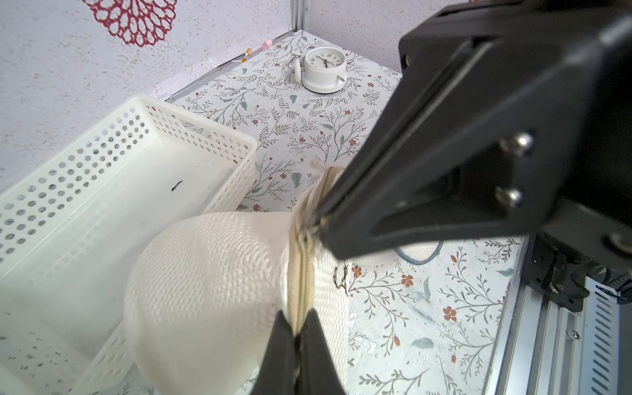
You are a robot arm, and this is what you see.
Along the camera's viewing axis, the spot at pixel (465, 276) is 33.0 cm out.
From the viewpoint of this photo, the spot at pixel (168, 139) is 42.8 cm away.
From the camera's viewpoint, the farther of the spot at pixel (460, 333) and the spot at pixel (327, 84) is the spot at pixel (327, 84).
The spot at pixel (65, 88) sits 40.4 cm from the camera.
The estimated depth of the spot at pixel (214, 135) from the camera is 36.7 cm.
